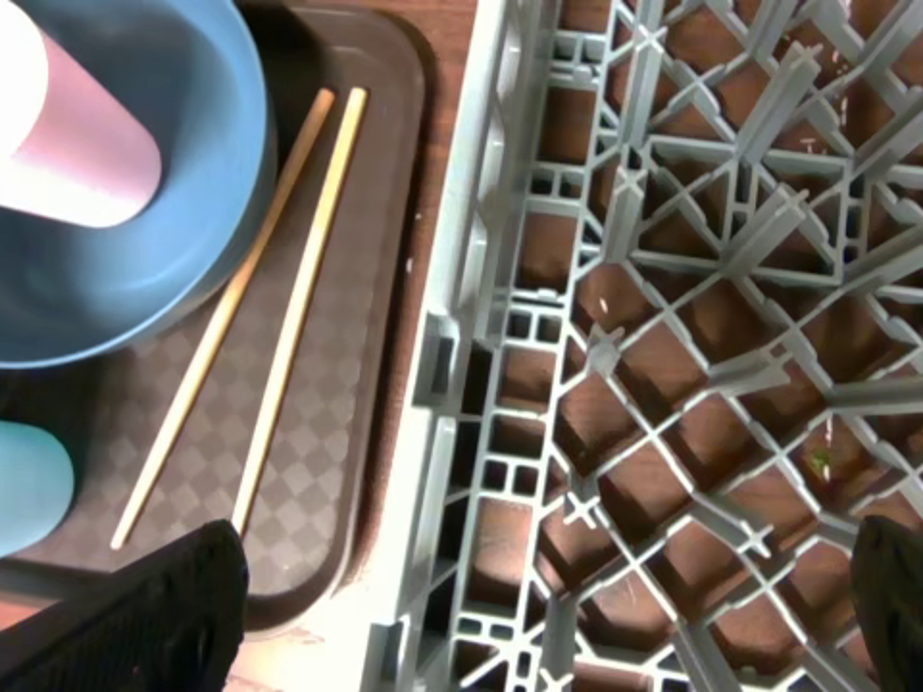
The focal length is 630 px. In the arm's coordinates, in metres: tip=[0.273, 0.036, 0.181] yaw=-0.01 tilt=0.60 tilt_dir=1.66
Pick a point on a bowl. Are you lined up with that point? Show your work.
Bowl: pixel (47, 289)
Spot straight below the gripper: (562, 492)
Offset right in the image ~ -0.255 m
Offset up in the image ~ 0.093 m
Image right, in the arm's axes = (cos(yaw), sin(yaw)) = (cos(-0.01), sin(-0.01)) = (1.000, -0.010)
Image up, in the arm's axes = (-sin(yaw), cos(yaw)) = (0.010, 1.000)
Move = offset right * image right + offset up * image up = -0.255 * (1.000, -0.010) + 0.093 * (0.010, 1.000) = (-0.254, 0.096) m
Target = tip + move = (0.273, 0.036) + (-0.254, 0.096) = (0.019, 0.132) m
Length of the move = sqrt((-0.254)**2 + 0.096**2) = 0.272 m
Lined up (within 0.02 m)? 0.272 >= 0.02, so no
